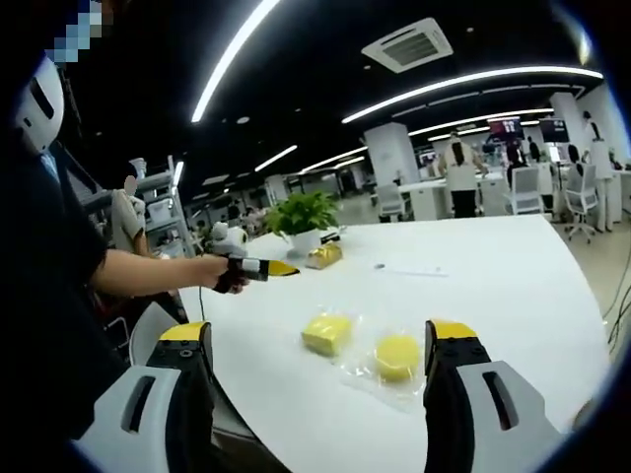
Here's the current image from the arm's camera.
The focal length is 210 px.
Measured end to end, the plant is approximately 0.349 m.
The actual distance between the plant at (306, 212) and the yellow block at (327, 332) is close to 0.656 m.
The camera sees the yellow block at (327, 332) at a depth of 0.365 m.
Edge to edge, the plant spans 0.183 m.
